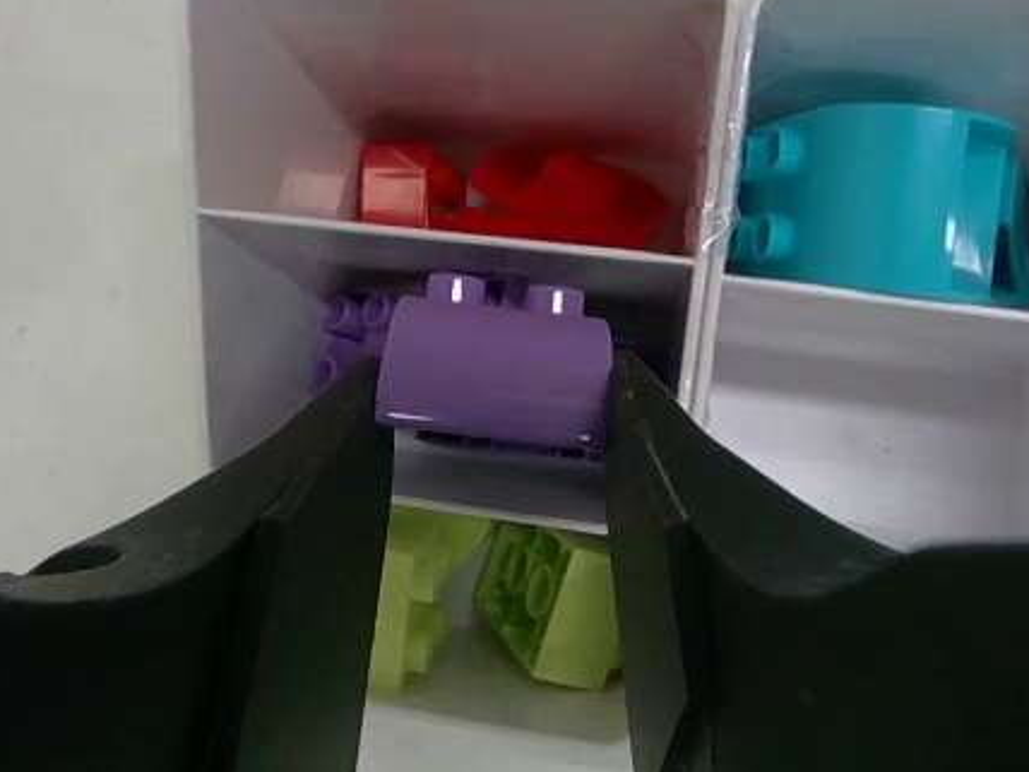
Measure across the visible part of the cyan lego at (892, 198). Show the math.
Actual span ~ 3.2 cm
Endpoints: (882, 293), (903, 104)
Apparent span = sqrt((903 - 882)**2 + (293 - 104)**2) = 190 px
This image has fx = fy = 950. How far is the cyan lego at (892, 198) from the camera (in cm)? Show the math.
Distance = focal length * actual span / apparent span = 950 * 3.2 / 190 = 16.0 cm
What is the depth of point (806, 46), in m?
0.16
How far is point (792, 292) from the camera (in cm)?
16.1
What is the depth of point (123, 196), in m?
0.30
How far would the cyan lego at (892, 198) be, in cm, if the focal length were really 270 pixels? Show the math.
Distance = focal length * actual span / apparent span = 270 * 3.2 / 190 = 4.5 cm
